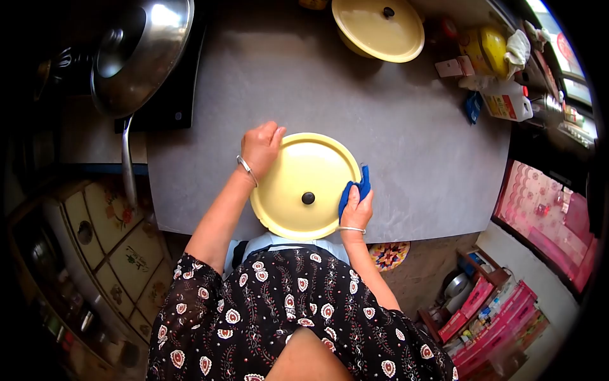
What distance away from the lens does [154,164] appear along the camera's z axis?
17.53 inches

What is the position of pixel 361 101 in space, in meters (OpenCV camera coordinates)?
(0.148, -0.225, 0.452)

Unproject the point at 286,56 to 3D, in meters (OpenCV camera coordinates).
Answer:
(-0.043, -0.320, 0.394)

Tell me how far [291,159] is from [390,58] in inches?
12.25

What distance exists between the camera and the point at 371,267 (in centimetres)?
35.7

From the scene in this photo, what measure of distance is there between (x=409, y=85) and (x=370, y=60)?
137 mm

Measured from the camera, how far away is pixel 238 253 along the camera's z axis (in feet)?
1.445

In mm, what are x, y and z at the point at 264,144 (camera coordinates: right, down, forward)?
(-66, -75, 315)

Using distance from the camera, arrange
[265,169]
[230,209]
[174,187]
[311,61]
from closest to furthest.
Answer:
[230,209] → [265,169] → [311,61] → [174,187]

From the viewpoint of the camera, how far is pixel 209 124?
43.4 cm

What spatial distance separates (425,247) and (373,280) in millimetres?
1807

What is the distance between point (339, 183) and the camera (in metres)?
0.398

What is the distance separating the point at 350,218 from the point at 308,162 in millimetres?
137

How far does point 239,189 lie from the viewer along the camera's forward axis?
314 mm

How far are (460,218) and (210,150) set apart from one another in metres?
0.971

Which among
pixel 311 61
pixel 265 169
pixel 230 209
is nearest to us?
pixel 230 209

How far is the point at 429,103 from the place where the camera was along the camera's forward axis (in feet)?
1.553

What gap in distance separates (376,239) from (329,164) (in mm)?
367

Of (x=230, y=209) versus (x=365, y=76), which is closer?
(x=230, y=209)

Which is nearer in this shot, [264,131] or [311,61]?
[264,131]

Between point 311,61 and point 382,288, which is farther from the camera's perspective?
point 311,61

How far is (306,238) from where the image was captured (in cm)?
43.5

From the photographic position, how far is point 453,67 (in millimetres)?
352
